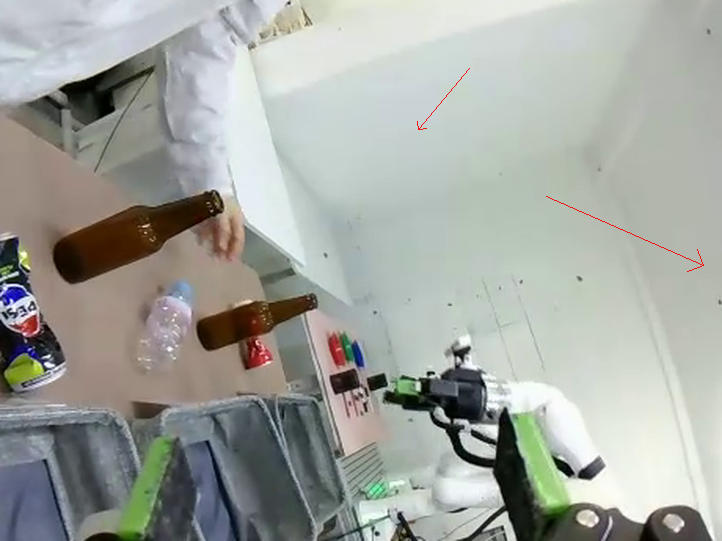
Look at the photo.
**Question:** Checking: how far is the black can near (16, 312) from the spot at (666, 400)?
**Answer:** 3.73 metres

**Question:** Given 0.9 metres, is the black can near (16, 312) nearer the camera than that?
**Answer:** Yes

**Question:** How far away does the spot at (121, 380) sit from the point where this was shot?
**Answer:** 0.60 metres

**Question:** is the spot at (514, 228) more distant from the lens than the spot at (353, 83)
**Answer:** Yes

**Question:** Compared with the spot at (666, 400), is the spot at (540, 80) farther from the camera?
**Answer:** No

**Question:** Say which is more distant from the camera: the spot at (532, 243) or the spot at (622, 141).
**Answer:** The spot at (532, 243)

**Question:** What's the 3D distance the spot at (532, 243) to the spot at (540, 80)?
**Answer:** 1.32 metres

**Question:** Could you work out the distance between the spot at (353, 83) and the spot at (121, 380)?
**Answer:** 1.78 metres

